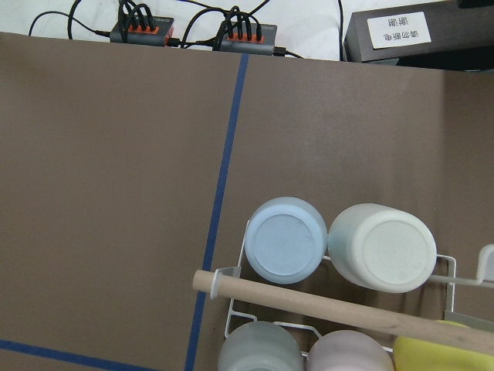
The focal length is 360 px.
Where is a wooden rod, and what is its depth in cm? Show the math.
Position in the image: (279, 297)
Opposite edges: (354, 325), (359, 304)
Apparent size = √((359 − 354)² + (325 − 304)²) = 22 px
Actual size ≈ 1.3 cm
Distance = focal length × actual size ÷ apparent size = 360 × 1.3 ÷ 22 = 21.3 cm
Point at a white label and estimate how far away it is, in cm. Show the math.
Position in the image: (400, 30)
Opposite edges: (370, 34), (427, 26)
Apparent size = √((427 − 370)² + (34 − 26)²) = 58 px
Actual size ≈ 8.1 cm
Distance = focal length × actual size ÷ apparent size = 360 × 8.1 ÷ 58 = 50.3 cm
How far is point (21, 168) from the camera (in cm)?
46.0
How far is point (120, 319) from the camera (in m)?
0.406
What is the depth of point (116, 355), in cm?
39.8
